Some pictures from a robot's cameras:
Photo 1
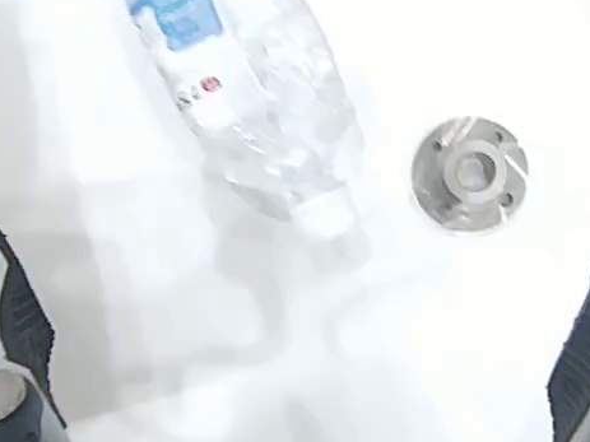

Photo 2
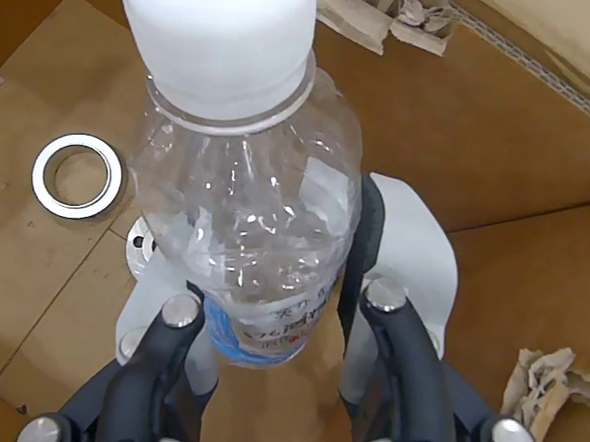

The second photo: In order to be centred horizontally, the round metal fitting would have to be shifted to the right.
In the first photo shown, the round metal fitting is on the right.
